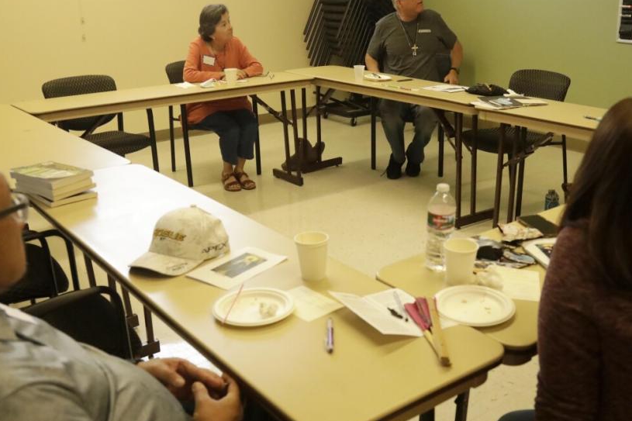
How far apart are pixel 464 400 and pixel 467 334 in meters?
0.26

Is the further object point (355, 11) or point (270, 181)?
point (355, 11)

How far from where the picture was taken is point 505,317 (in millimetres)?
1427

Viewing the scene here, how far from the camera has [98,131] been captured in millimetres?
5869

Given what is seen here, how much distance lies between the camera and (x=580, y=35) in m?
5.17

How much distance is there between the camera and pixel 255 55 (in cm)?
649

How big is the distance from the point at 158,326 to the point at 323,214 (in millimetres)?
1520

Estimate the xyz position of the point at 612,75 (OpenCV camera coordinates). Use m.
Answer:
(2.25, -1.03, 5.02)

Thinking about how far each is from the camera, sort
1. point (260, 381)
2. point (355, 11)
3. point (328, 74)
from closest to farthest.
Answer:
point (260, 381) < point (328, 74) < point (355, 11)

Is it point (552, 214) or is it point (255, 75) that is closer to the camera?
point (552, 214)

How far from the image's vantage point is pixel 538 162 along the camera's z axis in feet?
16.8

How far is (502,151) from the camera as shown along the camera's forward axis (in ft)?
11.9

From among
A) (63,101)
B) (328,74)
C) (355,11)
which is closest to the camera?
(63,101)

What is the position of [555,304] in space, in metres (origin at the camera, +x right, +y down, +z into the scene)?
(0.38, 0.15, 1.04)

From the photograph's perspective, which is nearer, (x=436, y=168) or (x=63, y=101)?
(x=63, y=101)

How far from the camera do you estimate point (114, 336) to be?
1.87 metres

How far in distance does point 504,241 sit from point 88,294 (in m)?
1.12

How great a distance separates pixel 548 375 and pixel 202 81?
3789 millimetres

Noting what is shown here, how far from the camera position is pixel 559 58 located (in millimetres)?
5362

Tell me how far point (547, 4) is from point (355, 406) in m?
4.98

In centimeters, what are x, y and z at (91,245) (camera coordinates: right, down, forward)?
(-62, 10, 192)

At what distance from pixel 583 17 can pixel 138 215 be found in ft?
13.9

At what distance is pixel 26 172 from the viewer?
2386 millimetres
